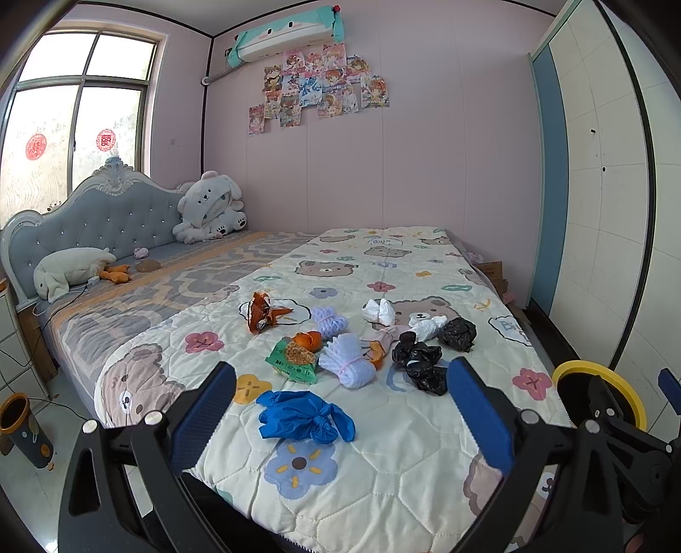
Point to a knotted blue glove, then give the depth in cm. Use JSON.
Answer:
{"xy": [304, 417], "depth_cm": 25.4}

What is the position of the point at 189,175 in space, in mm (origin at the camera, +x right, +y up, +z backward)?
(-1470, 1105, -2052)

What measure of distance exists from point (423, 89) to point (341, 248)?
1.355 m

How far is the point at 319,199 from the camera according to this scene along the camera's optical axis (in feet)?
6.417

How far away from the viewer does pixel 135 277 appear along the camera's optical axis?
101.6 centimetres

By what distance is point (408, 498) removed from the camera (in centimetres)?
18.4

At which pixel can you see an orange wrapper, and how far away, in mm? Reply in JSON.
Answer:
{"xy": [262, 313], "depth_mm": 529}

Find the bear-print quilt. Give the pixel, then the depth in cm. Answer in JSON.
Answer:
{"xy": [383, 460], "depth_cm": 22.7}

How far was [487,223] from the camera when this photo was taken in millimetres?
1617

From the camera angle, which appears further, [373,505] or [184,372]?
[184,372]

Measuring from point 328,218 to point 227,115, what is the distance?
4.852 feet

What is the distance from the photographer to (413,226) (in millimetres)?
1809

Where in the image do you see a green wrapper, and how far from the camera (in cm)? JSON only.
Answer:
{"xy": [294, 362], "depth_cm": 37.7}

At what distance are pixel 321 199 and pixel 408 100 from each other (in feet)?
3.388

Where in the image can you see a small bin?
(21, 430)

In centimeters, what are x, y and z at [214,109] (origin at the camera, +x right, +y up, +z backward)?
(-125.6, 179.3, -192.4)

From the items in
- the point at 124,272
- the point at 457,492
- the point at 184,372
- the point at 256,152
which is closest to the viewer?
the point at 457,492

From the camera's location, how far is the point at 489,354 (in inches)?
16.21

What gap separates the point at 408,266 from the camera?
1015mm

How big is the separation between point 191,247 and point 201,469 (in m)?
1.787

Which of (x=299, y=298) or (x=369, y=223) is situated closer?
(x=299, y=298)

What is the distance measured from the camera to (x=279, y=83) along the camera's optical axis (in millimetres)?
1672
